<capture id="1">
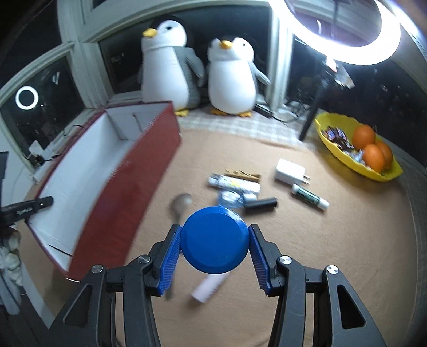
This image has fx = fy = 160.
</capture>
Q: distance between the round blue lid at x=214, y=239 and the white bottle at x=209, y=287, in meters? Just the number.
0.111
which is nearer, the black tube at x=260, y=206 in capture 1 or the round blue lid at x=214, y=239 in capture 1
round blue lid
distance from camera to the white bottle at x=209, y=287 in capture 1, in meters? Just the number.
0.171
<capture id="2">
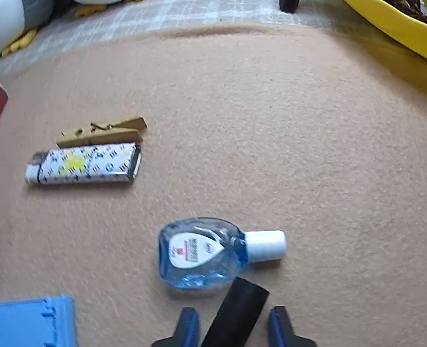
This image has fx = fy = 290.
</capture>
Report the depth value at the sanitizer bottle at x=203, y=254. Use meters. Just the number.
0.117
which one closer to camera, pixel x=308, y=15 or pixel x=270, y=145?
pixel x=270, y=145
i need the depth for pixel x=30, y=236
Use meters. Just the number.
0.155
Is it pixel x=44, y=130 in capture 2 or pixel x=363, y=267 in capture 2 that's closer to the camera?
pixel x=363, y=267 in capture 2
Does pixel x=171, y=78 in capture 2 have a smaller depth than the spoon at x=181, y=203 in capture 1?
yes
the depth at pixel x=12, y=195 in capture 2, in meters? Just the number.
0.173
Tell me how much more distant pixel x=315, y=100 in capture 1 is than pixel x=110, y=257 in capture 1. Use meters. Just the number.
0.110
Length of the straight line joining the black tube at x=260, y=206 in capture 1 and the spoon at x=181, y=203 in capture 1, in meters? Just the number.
0.120
